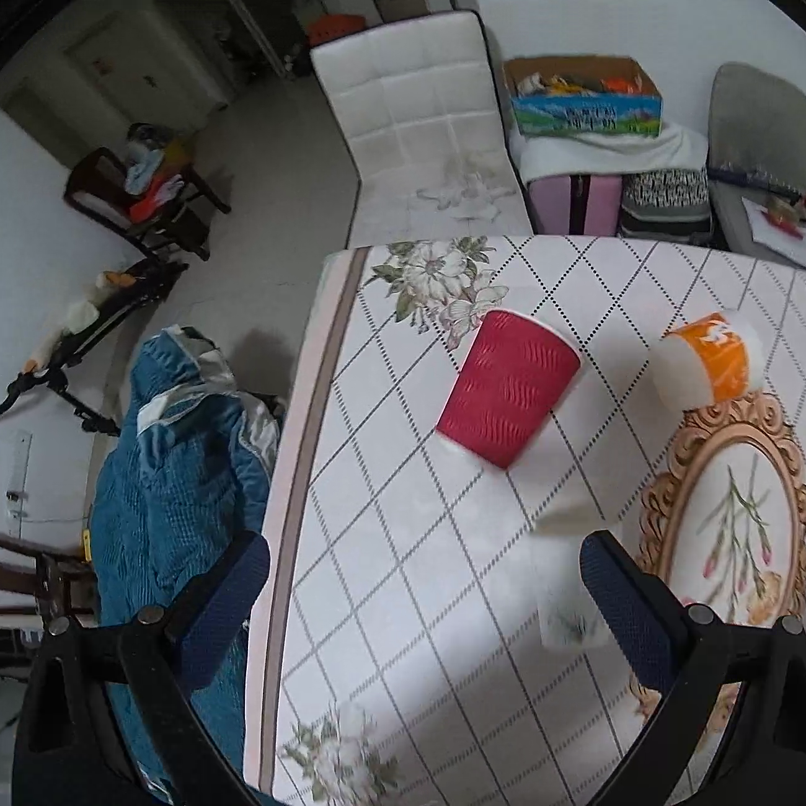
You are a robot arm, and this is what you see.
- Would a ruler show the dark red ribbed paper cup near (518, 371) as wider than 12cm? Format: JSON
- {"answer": false}
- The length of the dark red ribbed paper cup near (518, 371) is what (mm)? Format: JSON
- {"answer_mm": 104}
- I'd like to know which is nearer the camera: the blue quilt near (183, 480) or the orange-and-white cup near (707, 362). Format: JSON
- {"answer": "orange-and-white cup"}
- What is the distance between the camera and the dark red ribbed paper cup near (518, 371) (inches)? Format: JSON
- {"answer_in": 10.3}
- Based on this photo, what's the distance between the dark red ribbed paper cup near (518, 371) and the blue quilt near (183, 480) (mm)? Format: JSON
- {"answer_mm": 689}
